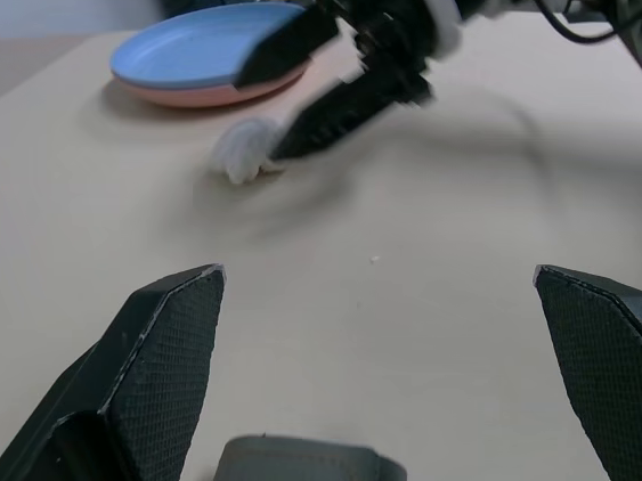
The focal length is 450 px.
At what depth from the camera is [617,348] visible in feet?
0.23

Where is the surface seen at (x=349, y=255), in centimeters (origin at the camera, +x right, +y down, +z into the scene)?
(1.5, 0.8, 23.9)

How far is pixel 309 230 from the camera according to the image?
0.26m

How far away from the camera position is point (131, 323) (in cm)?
7.0

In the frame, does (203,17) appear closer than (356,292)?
No

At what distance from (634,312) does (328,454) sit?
96mm

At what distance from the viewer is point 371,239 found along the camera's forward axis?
246 mm

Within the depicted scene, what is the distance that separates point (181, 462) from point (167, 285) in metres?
0.03

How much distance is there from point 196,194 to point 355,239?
0.12 meters

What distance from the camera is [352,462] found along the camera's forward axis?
0.430 feet

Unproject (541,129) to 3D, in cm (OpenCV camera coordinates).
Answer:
(15.2, -7.7, 30.3)

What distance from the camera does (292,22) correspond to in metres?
0.27

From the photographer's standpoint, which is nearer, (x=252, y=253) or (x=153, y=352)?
(x=153, y=352)

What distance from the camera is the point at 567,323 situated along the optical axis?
0.09 m

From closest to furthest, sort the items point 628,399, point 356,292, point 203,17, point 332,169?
point 628,399 → point 356,292 → point 332,169 → point 203,17

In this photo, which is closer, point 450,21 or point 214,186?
point 450,21

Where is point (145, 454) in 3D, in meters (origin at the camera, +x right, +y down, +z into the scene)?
(-0.025, 0.030, 0.064)

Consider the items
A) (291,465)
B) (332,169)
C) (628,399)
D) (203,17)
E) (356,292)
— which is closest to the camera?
(628,399)

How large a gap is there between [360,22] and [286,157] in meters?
0.08

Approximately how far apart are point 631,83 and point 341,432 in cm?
35.0

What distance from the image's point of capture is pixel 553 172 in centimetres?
26.8

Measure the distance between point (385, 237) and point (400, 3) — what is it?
4.65 inches

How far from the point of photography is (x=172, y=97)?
364 millimetres
